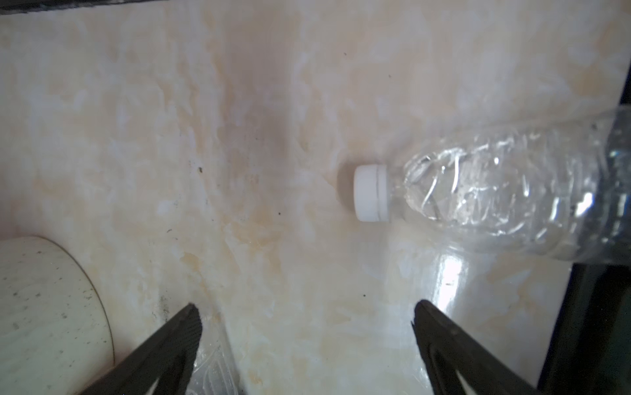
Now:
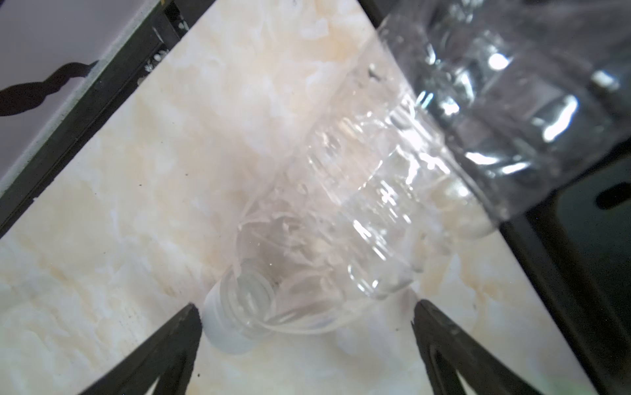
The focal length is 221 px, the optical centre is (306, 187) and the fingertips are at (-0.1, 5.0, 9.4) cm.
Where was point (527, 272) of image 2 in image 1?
[562, 310]
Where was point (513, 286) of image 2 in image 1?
[544, 312]
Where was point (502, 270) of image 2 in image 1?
[547, 299]
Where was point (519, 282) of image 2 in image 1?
[551, 312]
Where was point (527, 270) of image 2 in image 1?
[564, 309]
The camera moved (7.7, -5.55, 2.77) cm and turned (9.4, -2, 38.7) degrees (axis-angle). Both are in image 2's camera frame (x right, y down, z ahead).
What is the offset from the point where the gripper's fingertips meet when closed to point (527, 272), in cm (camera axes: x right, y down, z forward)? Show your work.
In image 1: (562, 310)
Lens distortion: small
Corrected for the turn = (562, 310) rotated by (-9.4, 2, -38.7) degrees = (626, 149)
Parallax in y = 149 - 272 = -123 px
Pixels from centre = 149 - 187 = -38 px
Depth = (focal length · move down - pixels from centre · move ahead) / parallax = (221 · (-5.55) - (-38) · 2.77) / (-123) = (-1226.55 - (-105.26)) / (-123) = -1121.29 / (-123) = 9.1 cm
Right of the camera ≈ 9.1 cm
Down from the camera ≈ 3.3 cm
From the fingertips = (right, down, depth) - fingertips = (9.1, 3.3, 9.1) - (-0.1, 5.0, 9.4) = (9.2, -1.7, -0.3) cm
If I closed now, would that point be between the fingertips? no
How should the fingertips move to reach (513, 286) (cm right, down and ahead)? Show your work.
In image 1: (544, 312)
Lens distortion: small
Corrected for the turn = (544, 312) rotated by (-9.4, 2, -38.7) degrees = (613, 163)
Parallax in y = 163 - 286 = -123 px
Pixels from centre = 163 - 187 = -24 px
Depth = (focal length · move down - pixels from centre · move ahead) / parallax = (221 · (-5.55) - (-24) · 2.77) / (-123) = (-1226.55 - (-66.48)) / (-123) = -1160.07 / (-123) = 9.4 cm
Right of the camera ≈ 8.8 cm
Down from the camera ≈ 4.0 cm
From the fingertips = (right, down, depth) - fingertips = (8.8, 4.0, 9.4) - (-0.1, 5.0, 9.4) = (8.9, -1.0, 0.0) cm
If I closed now, would that point be between the fingertips? no
